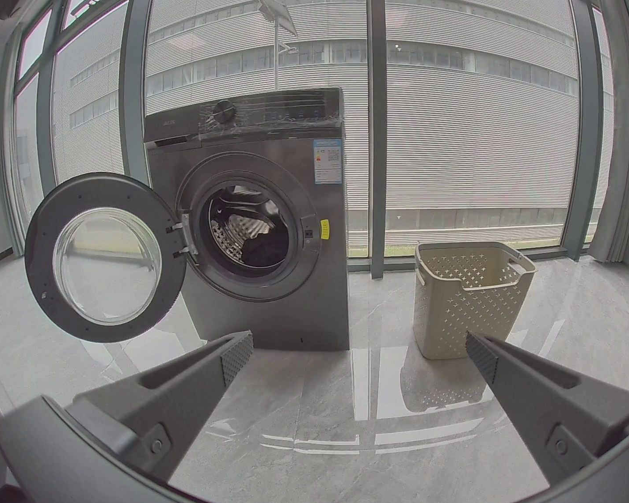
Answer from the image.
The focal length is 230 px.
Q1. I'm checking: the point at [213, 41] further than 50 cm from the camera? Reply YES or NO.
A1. YES.

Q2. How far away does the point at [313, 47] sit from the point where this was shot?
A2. 89.7 cm.

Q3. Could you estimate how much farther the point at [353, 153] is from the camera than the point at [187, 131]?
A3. 56.9 cm.

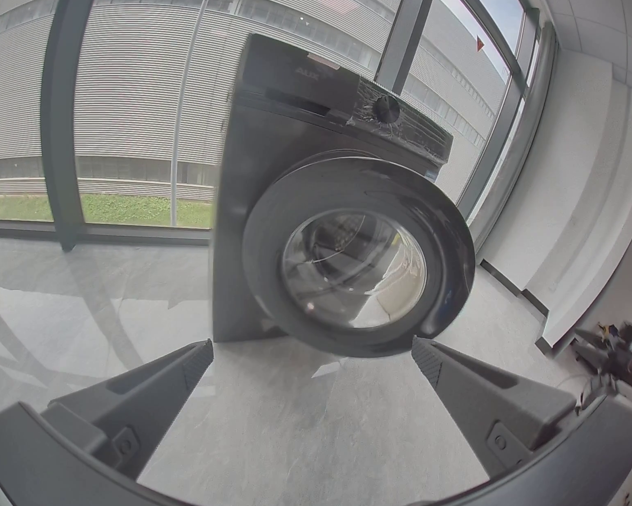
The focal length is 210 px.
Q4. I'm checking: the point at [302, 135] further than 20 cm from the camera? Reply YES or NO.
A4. YES.

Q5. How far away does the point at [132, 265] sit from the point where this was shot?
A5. 76.6 cm.

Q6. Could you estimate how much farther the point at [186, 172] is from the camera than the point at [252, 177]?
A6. 47.9 cm.

